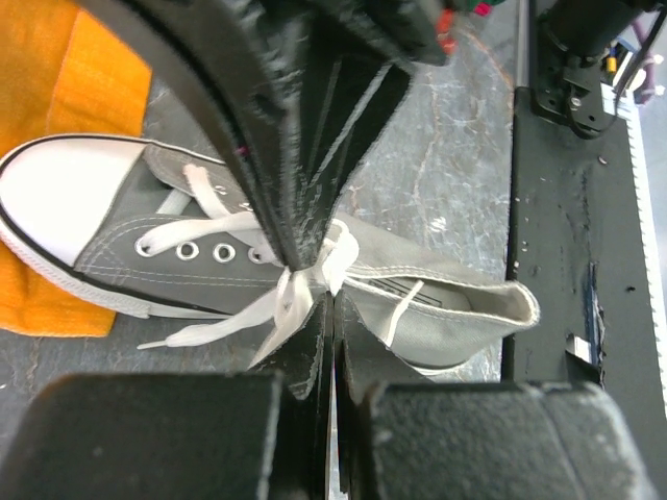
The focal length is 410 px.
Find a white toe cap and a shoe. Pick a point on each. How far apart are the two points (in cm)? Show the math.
White toe cap: at (60, 182), depth ≈ 17.8 cm
Shoe: at (142, 226), depth ≈ 17.5 cm
Gap in the image plane ≈ 4.2 cm
Depth gap = 17.8 - 17.5 = 0.3 cm
Total distance = √(gap in the image plane² + depth gap²) = √(4.2² + 0.3²) = 4.2 cm
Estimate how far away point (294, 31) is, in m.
0.080
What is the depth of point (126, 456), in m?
0.031
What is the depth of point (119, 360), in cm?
19.8
